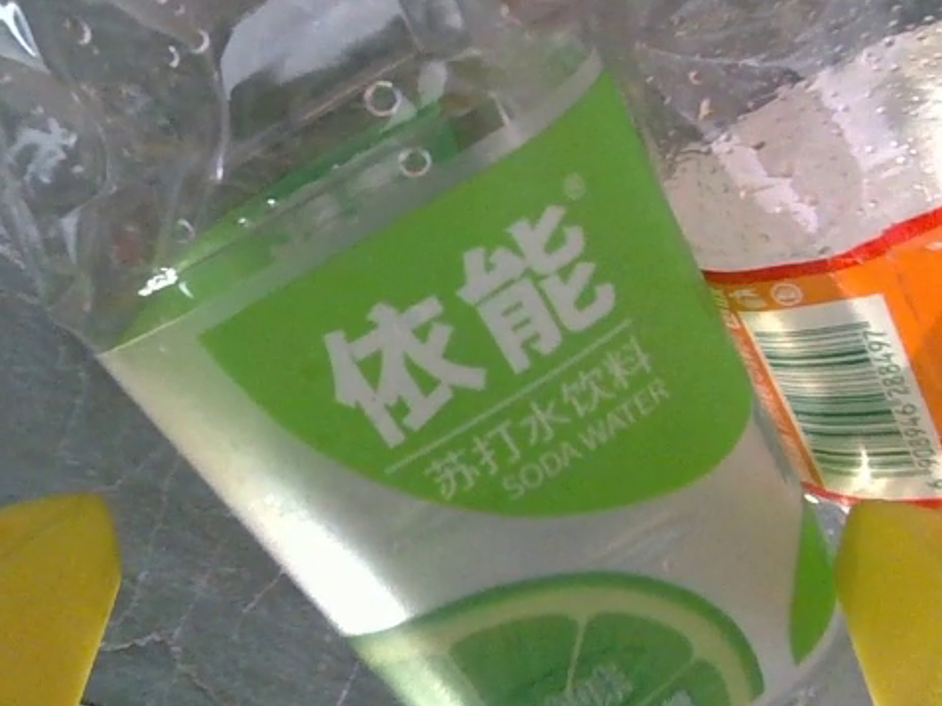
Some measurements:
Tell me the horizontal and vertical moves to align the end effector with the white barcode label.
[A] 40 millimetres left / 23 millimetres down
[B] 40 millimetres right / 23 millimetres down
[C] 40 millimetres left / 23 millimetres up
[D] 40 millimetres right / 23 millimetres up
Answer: [D]
